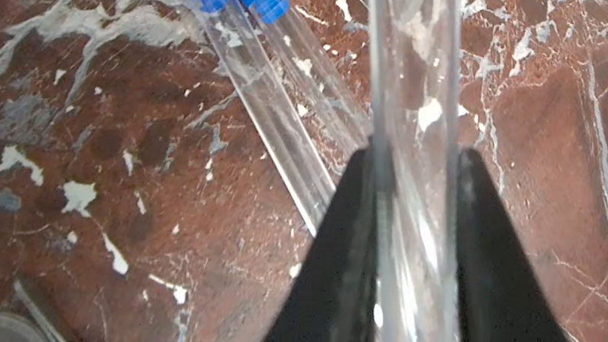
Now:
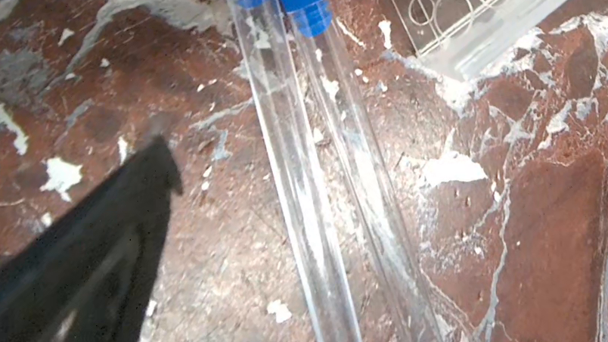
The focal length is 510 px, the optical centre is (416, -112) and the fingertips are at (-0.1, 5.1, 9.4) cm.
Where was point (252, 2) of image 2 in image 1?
[214, 6]
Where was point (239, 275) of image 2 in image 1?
[257, 249]
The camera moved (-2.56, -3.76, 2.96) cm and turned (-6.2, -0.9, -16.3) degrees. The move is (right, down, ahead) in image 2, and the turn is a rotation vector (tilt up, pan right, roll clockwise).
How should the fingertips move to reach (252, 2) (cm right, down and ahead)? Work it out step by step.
In image 1: (214, 6)
Lens distortion: small
Without the rotation = (214, 6) rotated by (6.2, 0.9, 16.3) degrees = (209, -109)
Shift in y = -109 − 2 = -111 px
Pixels from centre = -109 − (-112) = 3 px
Depth = (focal length × move down − pixels from centre × move ahead) / shift = (510 × (-3.76) − 3 × 2.96) / (-111) = (-1917.6 − 8.88) / (-111) = -1926.48 / (-111) = 17.4 cm
Right of the camera ≈ -5.6 cm
Down from the camera ≈ 3.6 cm
From the fingertips = (right, down, depth) − fingertips = (-5.6, 3.6, 17.4) − (-0.1, 5.1, 9.4) = (-5.5, -1.5, 8.0) cm
Between the fingers? no
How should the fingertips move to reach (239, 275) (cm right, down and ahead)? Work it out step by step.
In image 1: (257, 249)
Lens distortion: small
Without the rotation = (257, 249) rotated by (6.2, 0.9, 16.3) degrees = (194, 118)
Shift in y = 118 − 275 = -157 px
Pixels from centre = 118 − (-112) = 230 px
Depth = (focal length × move down − pixels from centre × move ahead) / shift = (510 × (-3.76) − 230 × 2.96) / (-157) = (-1917.6 − 680.8) / (-157) = -2598.4 / (-157) = 16.6 cm
Right of the camera ≈ -5.8 cm
Down from the camera ≈ 11.8 cm
From the fingertips = (right, down, depth) − fingertips = (-5.8, 11.8, 16.6) − (-0.1, 5.1, 9.4) = (-5.7, 6.7, 7.2) cm
Between the fingers? no
